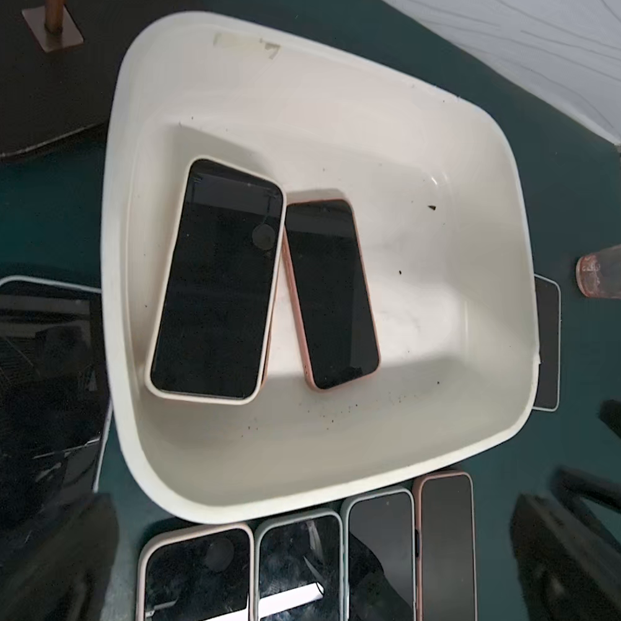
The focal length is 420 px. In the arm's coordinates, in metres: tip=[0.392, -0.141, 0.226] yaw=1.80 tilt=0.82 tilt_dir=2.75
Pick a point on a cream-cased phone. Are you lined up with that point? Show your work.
Cream-cased phone: pixel (217, 279)
Going straight down, the gripper lands at: (146, 415)
Offset right in the picture ≈ 0.034 m
Offset up in the picture ≈ 0.083 m
Picture right, in the arm's axes = (cos(yaw), sin(yaw)) = (cos(1.80), sin(1.80)) = (-0.227, 0.974)
Picture up, in the arm's axes = (-sin(yaw), cos(yaw)) = (-0.974, -0.227)
Move = offset right × picture right + offset up × picture up = 0.034 × (-0.227, 0.974) + 0.083 × (-0.974, -0.227) = (-0.089, 0.014) m
Target = tip + move = (0.392, -0.141) + (-0.089, 0.014) = (0.303, -0.127) m
Length of the move = √((-0.089)² + 0.014²) = 0.090 m
Lined up (within 0.02 m)? 0.090 ≥ 0.02, so no
